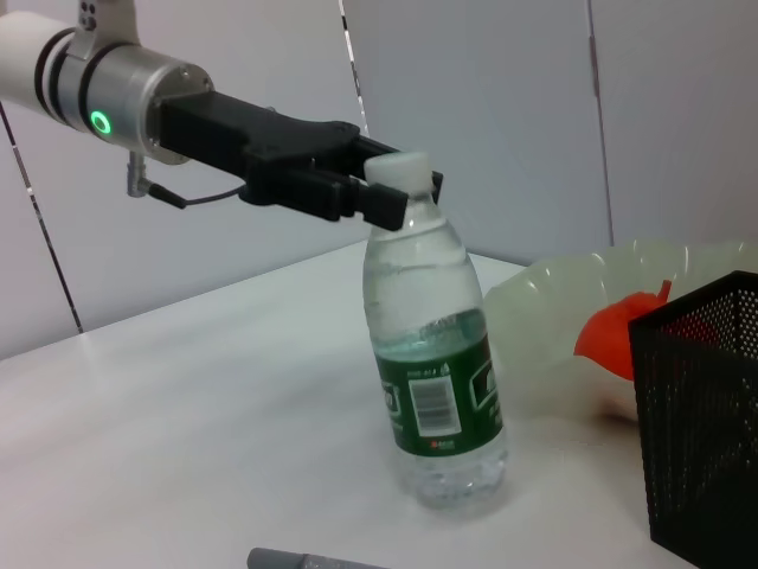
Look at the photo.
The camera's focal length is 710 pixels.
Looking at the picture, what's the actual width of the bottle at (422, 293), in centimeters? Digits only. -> 6
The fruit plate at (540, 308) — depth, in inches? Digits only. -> 21
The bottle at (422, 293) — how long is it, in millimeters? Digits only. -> 185
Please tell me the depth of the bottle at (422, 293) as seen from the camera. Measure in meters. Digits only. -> 0.34
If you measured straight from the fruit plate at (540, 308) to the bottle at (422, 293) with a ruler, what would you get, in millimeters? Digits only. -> 211
